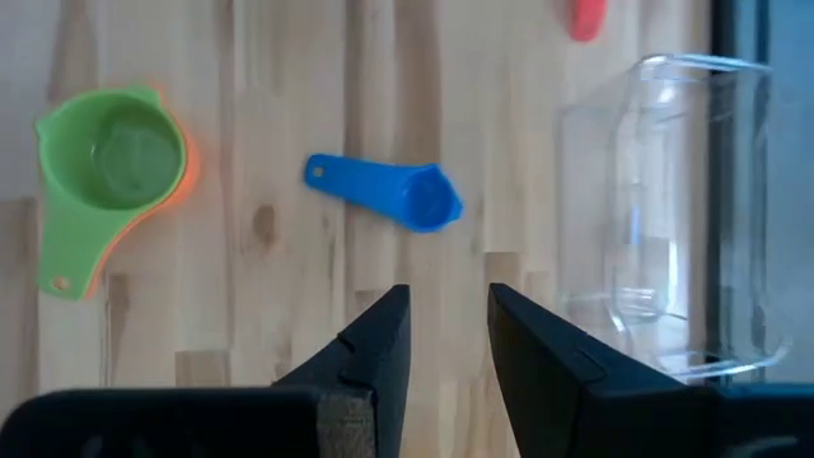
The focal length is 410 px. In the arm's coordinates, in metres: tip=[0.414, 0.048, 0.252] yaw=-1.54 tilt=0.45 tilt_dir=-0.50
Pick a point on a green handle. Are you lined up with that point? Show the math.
Green handle: at (83, 227)
Spot straight below the gripper: (356, 259)
Error right in the picture ≈ -0.178 m
Error up in the picture ≈ 0.024 m
Picture right, in the arm's axes = (cos(yaw), sin(yaw)) = (cos(-1.54), sin(-1.54)) = (0.031, -1.000)
Picture up, in the arm's axes = (-sin(yaw), cos(yaw)) = (1.000, 0.031)
Move = error right × picture right + error up × picture up = -0.178 × (0.031, -1.000) + 0.024 × (1.000, 0.031) = (0.018, 0.179) m
Goal = tip + move = (0.414, 0.048) + (0.018, 0.179) = (0.432, 0.227) m
Distance to move = √(0.018² + 0.179²) = 0.180 m
Lined up (within 0.02 m)? 0.180 ≥ 0.02, so no
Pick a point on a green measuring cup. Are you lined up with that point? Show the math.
Green measuring cup: at (115, 148)
Spot straight below the gripper: (356, 259)
Error right in the picture ≈ -0.179 m
Error up in the picture ≈ 0.083 m
Picture right, in the arm's axes = (cos(yaw), sin(yaw)) = (cos(-1.54), sin(-1.54)) = (0.031, -1.000)
Picture up, in the arm's axes = (-sin(yaw), cos(yaw)) = (1.000, 0.031)
Move = error right × picture right + error up × picture up = -0.179 × (0.031, -1.000) + 0.083 × (1.000, 0.031) = (0.077, 0.182) m
Goal = tip + move = (0.414, 0.048) + (0.077, 0.182) = (0.491, 0.230) m
Distance to move = √(0.077² + 0.182²) = 0.198 m
Lined up (within 0.02 m)? 0.198 ≥ 0.02, so no
